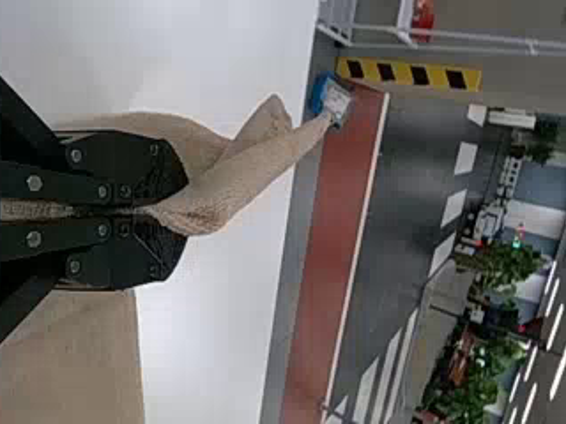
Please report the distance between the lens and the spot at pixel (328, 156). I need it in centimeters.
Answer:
Around 252.4 cm.
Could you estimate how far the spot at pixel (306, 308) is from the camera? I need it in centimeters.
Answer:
Roughly 291.0 cm from the viewpoint.
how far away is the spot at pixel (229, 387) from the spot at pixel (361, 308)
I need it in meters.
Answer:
It comes to 3.470 m.
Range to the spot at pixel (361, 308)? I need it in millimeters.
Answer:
3898 mm, roughly.
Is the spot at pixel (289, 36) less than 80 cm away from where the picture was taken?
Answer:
yes
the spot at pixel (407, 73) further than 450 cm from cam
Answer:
no
